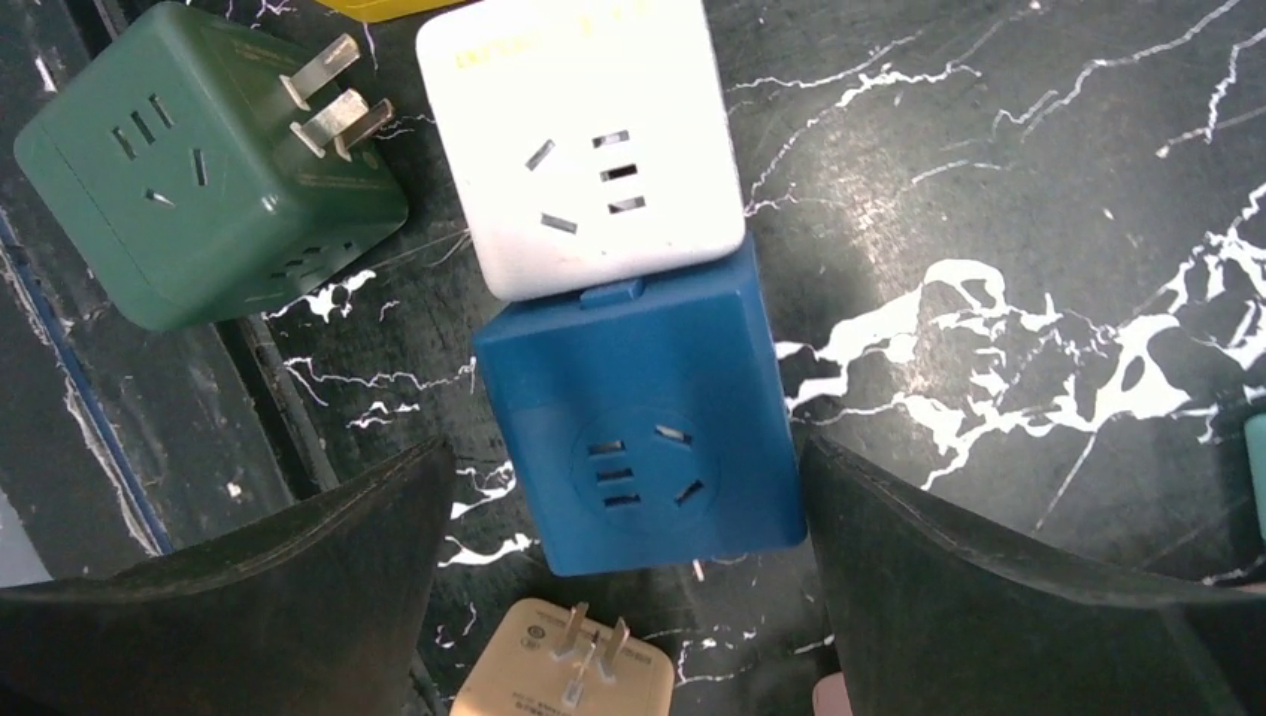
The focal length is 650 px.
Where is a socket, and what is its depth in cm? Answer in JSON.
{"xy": [574, 85], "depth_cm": 12.1}
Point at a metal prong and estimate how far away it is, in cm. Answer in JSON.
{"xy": [336, 58], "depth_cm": 15.8}
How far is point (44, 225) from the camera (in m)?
0.223
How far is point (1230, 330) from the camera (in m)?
0.164
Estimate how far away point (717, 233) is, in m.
0.128
